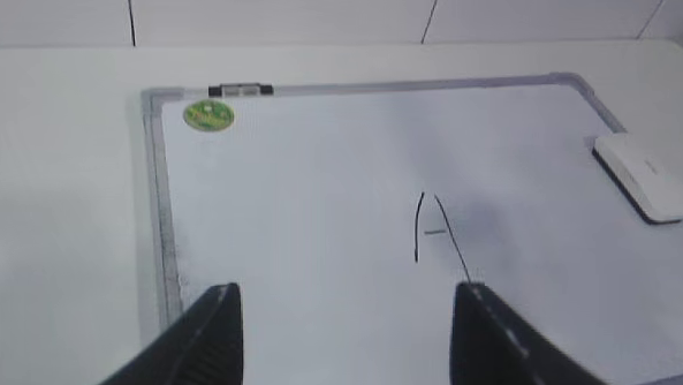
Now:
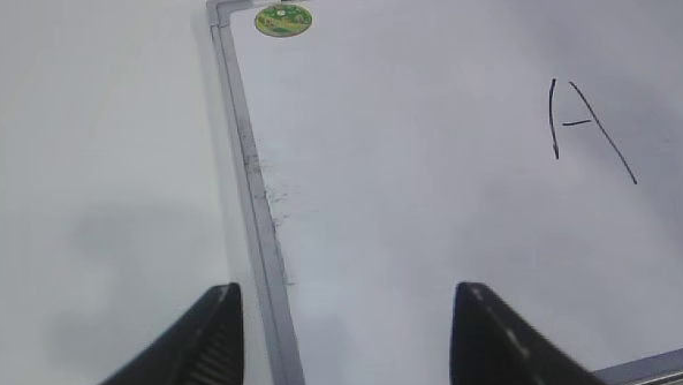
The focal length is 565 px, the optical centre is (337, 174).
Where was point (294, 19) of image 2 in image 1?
[219, 115]
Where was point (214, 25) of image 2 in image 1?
[147, 115]
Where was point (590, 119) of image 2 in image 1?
[445, 230]
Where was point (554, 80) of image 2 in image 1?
[423, 192]
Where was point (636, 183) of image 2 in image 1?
hidden
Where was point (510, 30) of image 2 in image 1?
[396, 145]
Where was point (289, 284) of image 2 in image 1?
hidden
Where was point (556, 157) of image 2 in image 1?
[415, 259]
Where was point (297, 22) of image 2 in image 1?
[221, 118]
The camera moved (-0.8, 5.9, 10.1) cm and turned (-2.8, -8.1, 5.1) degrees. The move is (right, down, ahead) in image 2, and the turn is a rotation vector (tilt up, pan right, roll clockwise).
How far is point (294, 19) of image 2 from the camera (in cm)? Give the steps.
Same point in image 1: (219, 115)
Lens distortion: small
Corrected for the turn = (219, 115) rotated by (2.8, 8.1, -5.1) degrees = (294, 95)
Shift in y = 95 - 19 = 76 px
Pixels from centre = 95 - 174 = -79 px
Depth = (focal length · move down - pixels from centre · move ahead) / shift = (565 · 5.9 - (-79) · 10.1) / 76 = (3333.5 - (-797.9)) / 76 = 4131.4 / 76 = 54.4 cm
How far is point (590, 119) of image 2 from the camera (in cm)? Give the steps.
Same point in image 1: (445, 230)
Lens distortion: small
Corrected for the turn = (445, 230) rotated by (2.8, 8.1, -5.1) degrees = (534, 190)
Shift in y = 190 - 119 = 71 px
Pixels from centre = 190 - 174 = 16 px
Depth = (focal length · move down - pixels from centre · move ahead) / shift = (565 · 5.9 - 16 · 10.1) / 71 = (3333.5 - 161.6) / 71 = 3171.9 / 71 = 44.7 cm
